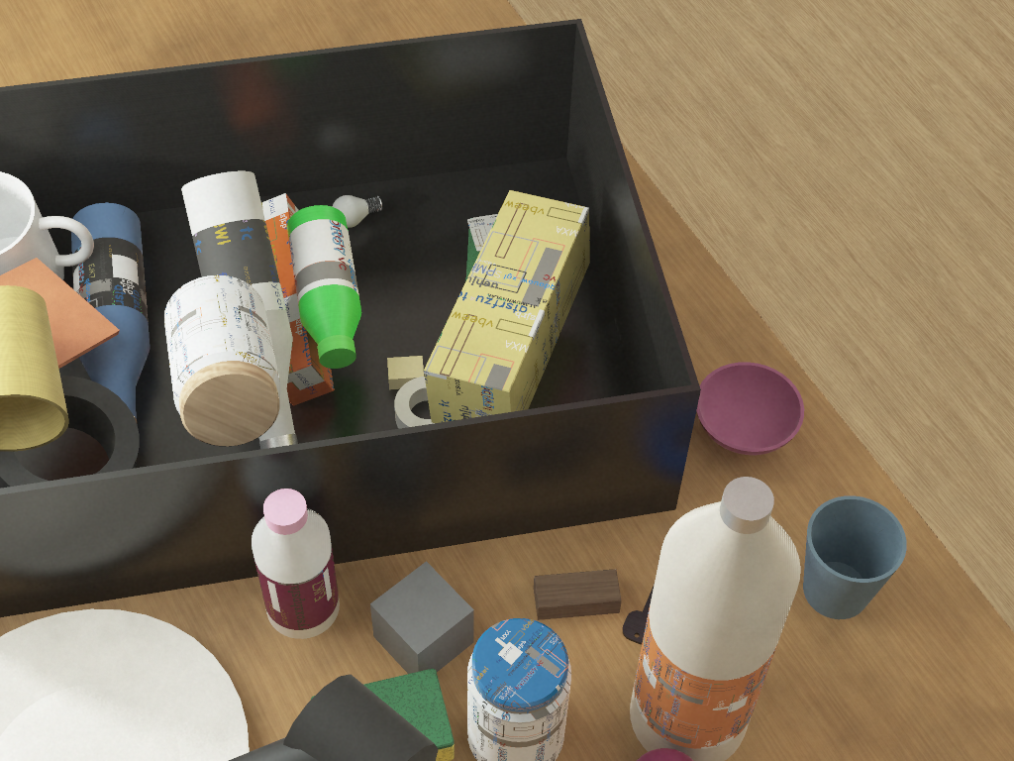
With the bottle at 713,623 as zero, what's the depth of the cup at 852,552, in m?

Approx. 0.27m.

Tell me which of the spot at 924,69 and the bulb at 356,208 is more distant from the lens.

The spot at 924,69.

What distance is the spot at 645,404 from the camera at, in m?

Approx. 1.15m.

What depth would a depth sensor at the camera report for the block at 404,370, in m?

Approx. 1.34m.

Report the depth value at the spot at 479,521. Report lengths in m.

Approx. 1.24m.

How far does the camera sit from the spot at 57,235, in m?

Approx. 1.43m.

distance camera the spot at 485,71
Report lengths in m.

Approx. 1.39m.

